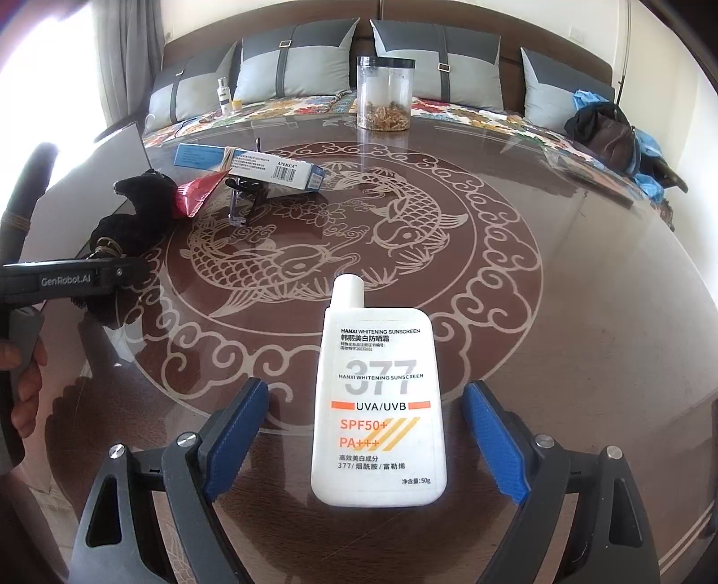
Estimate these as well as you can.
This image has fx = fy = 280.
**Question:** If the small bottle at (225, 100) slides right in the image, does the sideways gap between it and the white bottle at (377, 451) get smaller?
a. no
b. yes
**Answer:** b

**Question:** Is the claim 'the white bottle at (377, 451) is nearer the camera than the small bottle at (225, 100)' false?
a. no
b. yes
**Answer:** a

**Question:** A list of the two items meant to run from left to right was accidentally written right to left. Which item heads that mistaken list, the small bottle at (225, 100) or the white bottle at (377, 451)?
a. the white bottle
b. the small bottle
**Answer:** a

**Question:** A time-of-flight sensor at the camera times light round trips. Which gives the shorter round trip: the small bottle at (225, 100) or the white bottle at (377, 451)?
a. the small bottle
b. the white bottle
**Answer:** b

